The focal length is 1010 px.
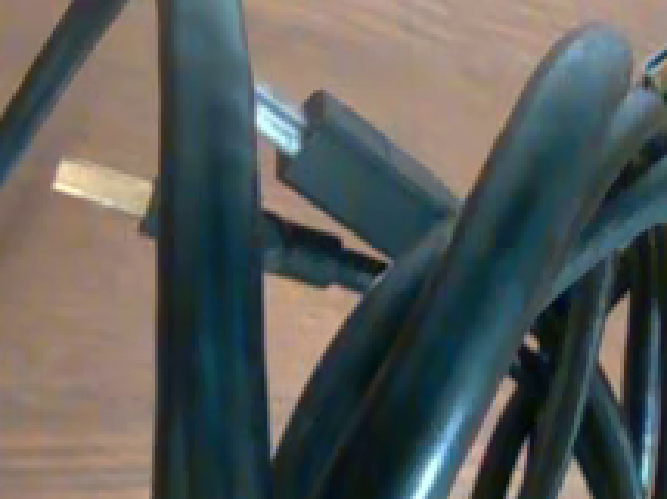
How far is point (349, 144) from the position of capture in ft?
0.430

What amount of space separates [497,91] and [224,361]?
0.295 meters

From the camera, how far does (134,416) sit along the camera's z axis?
26.0cm

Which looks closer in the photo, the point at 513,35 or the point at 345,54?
the point at 345,54

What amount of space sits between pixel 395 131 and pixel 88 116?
0.101 metres

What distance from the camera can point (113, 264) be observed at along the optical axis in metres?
0.266

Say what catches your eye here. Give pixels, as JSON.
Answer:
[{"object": "cables", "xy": [221, 497]}]

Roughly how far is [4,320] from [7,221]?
0.025m

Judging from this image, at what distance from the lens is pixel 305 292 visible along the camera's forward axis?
11.64 inches

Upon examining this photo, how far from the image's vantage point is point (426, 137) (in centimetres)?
33.1

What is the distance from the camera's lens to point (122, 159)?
0.274 m

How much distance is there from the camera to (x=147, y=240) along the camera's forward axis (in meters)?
0.272

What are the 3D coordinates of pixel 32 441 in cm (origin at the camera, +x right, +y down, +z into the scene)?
(-7.5, 4.8, 24.5)

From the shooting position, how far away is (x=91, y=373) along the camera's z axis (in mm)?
257

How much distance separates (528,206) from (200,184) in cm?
2.5

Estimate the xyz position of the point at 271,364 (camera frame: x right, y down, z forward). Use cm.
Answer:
(-1.8, 3.3, 28.5)
